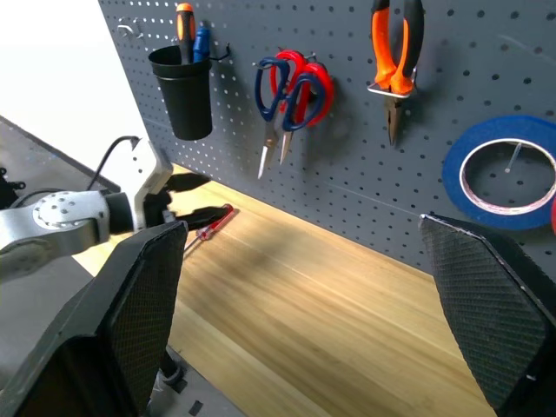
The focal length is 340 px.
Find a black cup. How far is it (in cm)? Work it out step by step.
Position in the image: (184, 82)
Opposite edges: (164, 99), (208, 84)
Apparent size = √((208 - 164)² + (99 - 84)²) = 46 px
True size ≈ 6.6 cm
Distance from the camera = focal length × true size / apparent size = 340 × 6.6 / 46 = 48.8 cm
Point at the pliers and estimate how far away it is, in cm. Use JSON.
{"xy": [394, 78], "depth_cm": 32.1}
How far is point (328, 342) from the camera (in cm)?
43.0
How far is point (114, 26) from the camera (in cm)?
63.2
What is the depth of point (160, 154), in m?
0.368
